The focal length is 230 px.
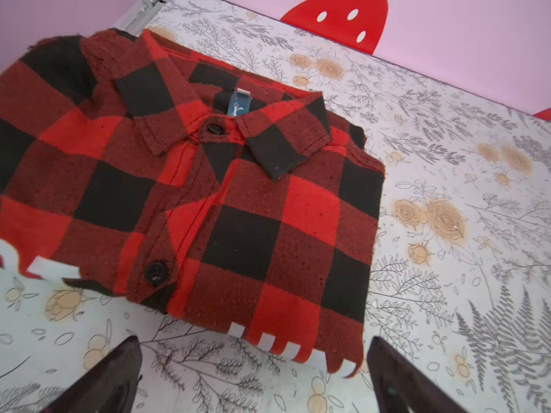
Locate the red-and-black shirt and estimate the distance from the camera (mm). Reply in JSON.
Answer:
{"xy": [185, 196], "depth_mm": 140}

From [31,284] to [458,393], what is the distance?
29.1 centimetres

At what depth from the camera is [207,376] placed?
13.4cm

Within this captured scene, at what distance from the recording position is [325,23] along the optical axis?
0.348 metres

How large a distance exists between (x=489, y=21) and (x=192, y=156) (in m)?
0.413

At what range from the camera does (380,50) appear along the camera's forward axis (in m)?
0.362

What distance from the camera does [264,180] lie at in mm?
158

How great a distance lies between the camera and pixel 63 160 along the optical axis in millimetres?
133

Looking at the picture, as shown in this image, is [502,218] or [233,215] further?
[502,218]

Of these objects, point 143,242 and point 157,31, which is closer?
point 143,242

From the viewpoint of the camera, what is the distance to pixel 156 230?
4.90 inches

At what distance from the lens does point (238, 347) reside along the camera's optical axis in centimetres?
14.6

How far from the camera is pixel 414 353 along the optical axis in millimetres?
170

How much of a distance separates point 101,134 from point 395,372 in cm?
19.4

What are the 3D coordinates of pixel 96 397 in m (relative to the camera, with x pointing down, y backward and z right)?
(0.052, -0.061, -0.052)

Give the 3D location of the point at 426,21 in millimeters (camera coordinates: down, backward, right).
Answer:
(-228, -332, 198)

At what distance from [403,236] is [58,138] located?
10.67 inches

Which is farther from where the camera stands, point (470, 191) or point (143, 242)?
point (470, 191)
